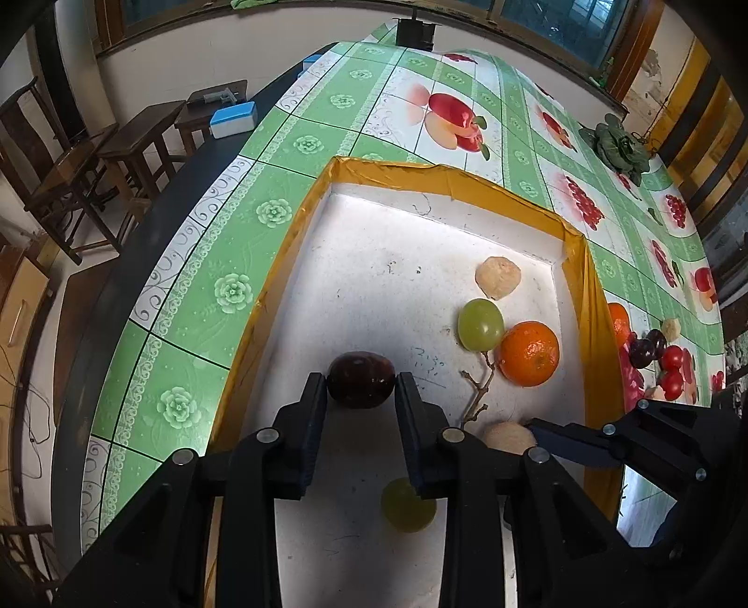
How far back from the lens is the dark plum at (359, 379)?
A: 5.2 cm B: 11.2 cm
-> B
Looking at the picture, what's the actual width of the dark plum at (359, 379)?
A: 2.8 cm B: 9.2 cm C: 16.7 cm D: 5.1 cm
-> A
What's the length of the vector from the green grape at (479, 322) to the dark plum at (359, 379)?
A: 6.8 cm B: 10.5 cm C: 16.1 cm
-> A
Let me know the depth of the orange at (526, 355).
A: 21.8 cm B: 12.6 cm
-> B
